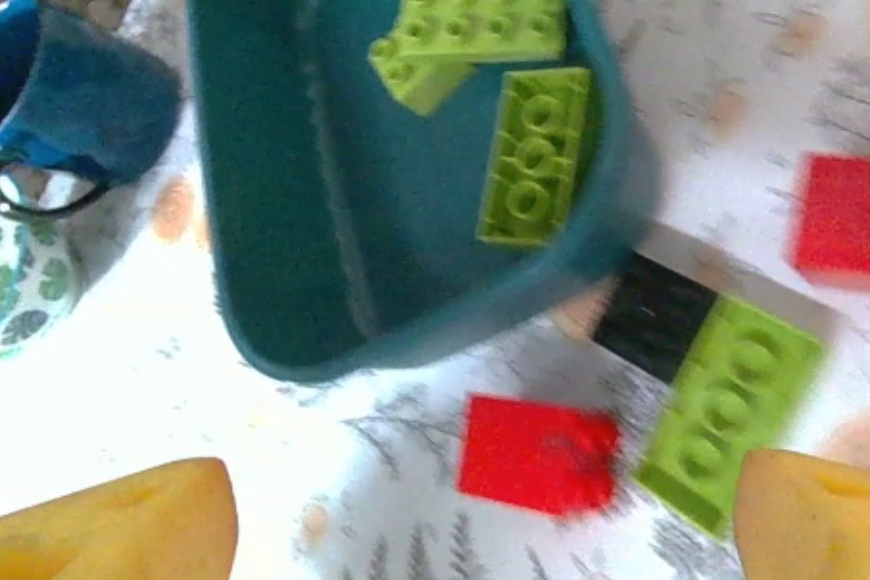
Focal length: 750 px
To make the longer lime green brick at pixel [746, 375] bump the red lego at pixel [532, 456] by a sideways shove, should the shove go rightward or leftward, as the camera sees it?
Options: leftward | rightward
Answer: leftward
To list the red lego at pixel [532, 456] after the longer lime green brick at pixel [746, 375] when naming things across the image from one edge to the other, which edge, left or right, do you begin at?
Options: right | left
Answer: right
